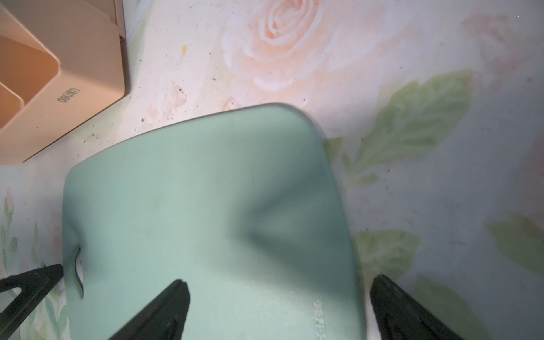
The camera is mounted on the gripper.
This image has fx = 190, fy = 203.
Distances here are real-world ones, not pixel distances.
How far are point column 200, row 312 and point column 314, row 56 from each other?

About 18.3 centimeters

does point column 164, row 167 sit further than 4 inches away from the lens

Yes

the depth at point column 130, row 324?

About 6.9 centimeters

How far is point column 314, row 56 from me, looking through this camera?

About 11.2 centimeters

